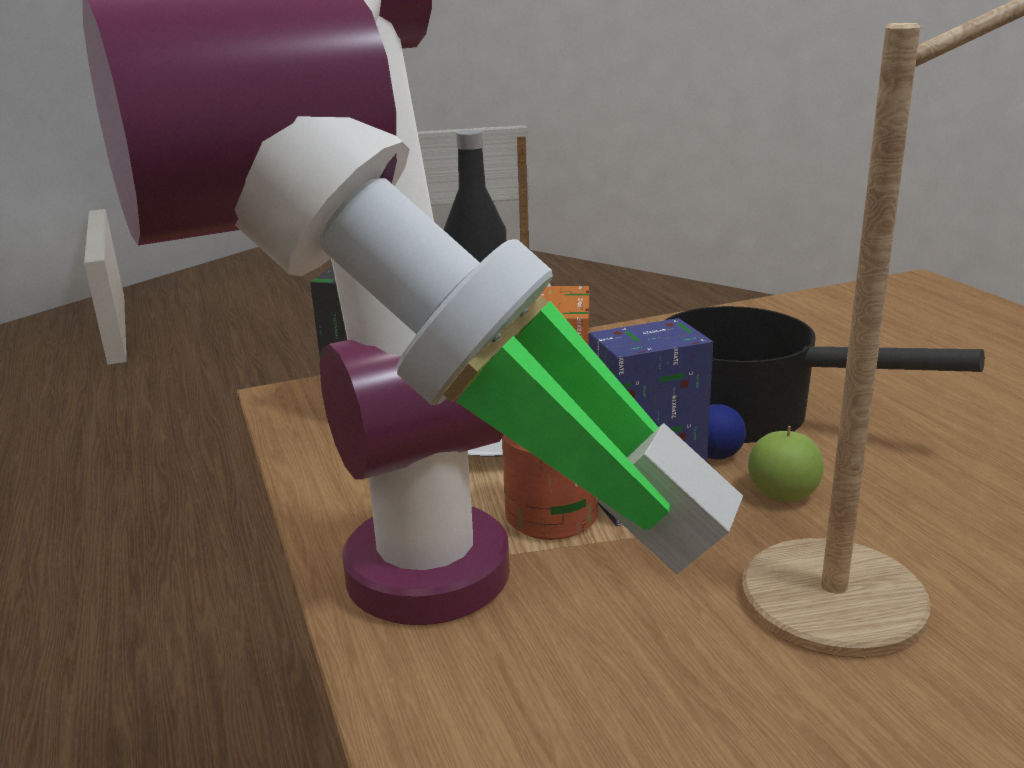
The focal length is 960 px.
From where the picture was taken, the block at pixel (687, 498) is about 42.5 centimeters away.
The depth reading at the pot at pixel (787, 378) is 100.1 centimeters.
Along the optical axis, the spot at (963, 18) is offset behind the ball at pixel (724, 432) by 222.3 centimeters.
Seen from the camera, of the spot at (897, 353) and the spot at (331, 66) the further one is the spot at (897, 353).
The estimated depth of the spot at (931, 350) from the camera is 93.6 centimeters.
